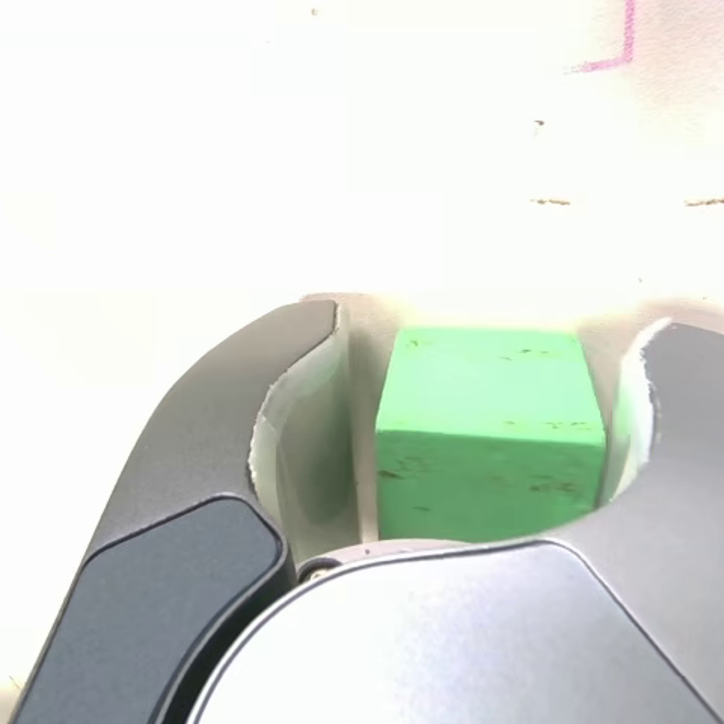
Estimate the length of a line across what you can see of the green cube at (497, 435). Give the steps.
True size: about 3.8 cm
Edge pixels: (376, 435), (604, 435)
Size in pixels = 604 - 376 = 228 px
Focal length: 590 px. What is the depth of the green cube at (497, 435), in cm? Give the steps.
Distance from the camera = focal length * true size / size in pixels = 590 * 3.8 / 228 = 9.8 cm
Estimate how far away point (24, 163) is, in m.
0.14
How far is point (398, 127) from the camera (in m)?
0.11
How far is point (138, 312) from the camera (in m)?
0.15
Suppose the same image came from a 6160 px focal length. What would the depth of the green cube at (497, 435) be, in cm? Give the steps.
Distance from the camera = focal length * true size / size in pixels = 6160 * 3.8 / 228 = 102.7 cm
